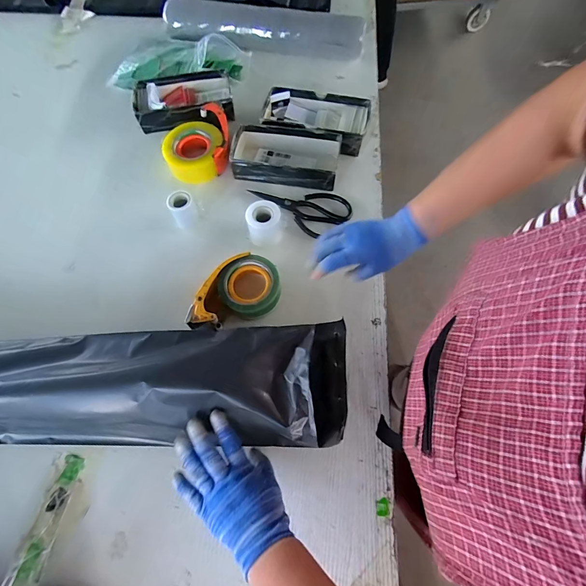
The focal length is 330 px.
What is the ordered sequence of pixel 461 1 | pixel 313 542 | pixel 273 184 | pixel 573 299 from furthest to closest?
1. pixel 461 1
2. pixel 273 184
3. pixel 313 542
4. pixel 573 299

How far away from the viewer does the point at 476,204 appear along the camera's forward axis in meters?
0.411

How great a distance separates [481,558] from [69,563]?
48.5 centimetres

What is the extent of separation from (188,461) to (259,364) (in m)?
0.145

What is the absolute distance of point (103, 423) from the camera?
1.443 ft

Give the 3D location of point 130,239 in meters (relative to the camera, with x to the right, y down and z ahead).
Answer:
(-0.331, -0.110, 0.663)

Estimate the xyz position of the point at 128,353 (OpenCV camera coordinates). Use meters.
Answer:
(-0.226, 0.082, 0.445)

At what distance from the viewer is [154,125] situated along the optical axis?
0.683 m

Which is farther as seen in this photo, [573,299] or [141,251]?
[141,251]

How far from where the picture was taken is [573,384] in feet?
0.677

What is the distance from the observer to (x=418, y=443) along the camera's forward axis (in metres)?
0.286

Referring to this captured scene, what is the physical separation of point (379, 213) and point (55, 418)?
640 mm

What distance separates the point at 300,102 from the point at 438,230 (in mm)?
449

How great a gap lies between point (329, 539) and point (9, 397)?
45.8 centimetres

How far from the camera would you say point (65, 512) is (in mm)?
440

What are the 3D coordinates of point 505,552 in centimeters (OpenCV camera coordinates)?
(13.3, 16.3, 20.3)

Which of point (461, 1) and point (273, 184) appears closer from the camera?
point (273, 184)

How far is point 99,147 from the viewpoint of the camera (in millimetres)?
688

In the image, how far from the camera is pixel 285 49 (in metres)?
0.769

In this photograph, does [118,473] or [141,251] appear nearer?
[118,473]

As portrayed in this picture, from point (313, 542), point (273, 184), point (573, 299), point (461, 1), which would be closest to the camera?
point (573, 299)

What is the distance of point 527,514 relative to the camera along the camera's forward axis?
195 mm

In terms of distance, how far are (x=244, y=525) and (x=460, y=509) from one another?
0.250m
